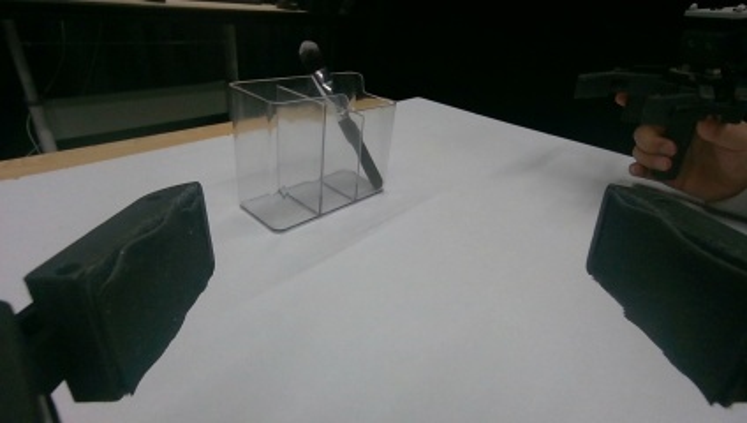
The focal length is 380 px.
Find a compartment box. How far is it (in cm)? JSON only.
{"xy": [310, 150], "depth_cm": 28.4}
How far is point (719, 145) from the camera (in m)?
0.37
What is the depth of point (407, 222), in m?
0.33
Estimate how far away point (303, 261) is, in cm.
26.9
